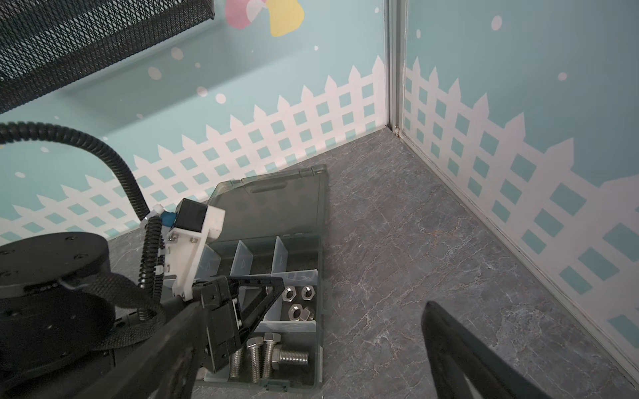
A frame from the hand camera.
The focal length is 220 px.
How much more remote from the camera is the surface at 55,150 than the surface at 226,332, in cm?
27.3 centimetres.
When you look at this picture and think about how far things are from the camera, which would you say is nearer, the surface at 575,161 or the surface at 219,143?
The surface at 575,161.
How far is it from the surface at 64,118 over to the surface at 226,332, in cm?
54.8 centimetres.
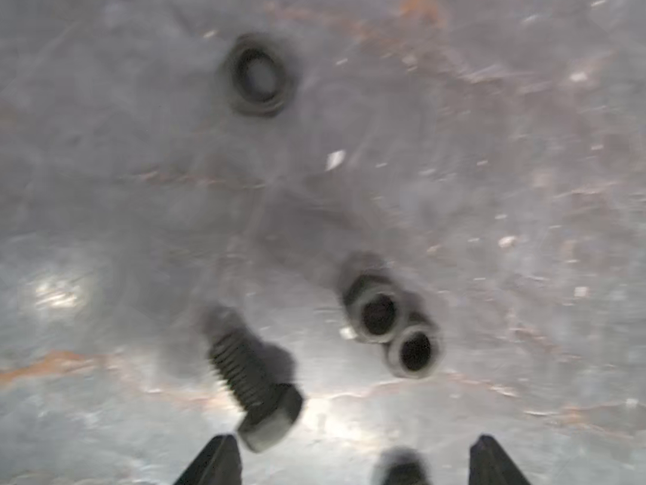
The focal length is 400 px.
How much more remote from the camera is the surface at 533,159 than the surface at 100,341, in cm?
2.3 centimetres.
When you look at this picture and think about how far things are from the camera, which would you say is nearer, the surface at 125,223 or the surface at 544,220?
The surface at 125,223.
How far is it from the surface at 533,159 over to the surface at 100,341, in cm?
17.0 centimetres.
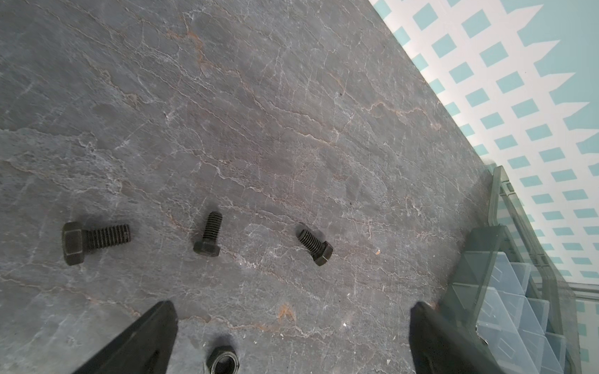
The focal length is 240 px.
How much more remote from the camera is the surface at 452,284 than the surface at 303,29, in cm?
5.8 centimetres.
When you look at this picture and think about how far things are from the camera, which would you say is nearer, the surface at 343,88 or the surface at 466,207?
The surface at 343,88.
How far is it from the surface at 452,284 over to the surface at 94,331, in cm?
41.8 centimetres.
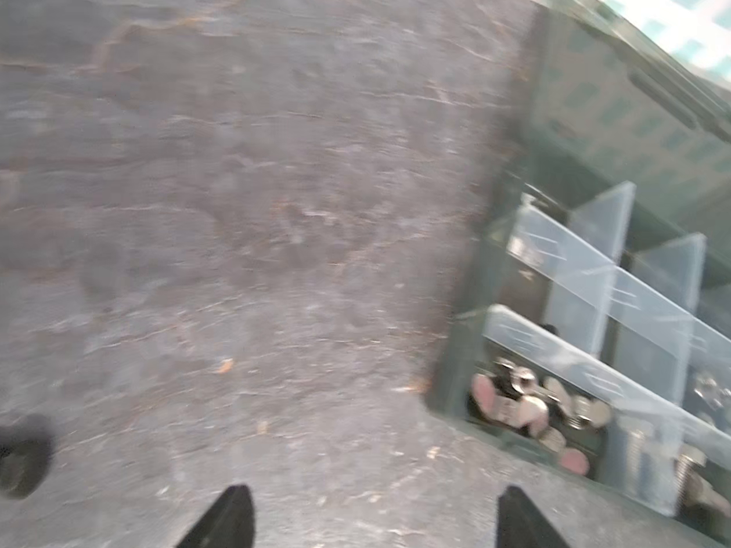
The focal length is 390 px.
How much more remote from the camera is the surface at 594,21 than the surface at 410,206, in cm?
9.5 centimetres.
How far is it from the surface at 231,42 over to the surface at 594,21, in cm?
34.0 centimetres.
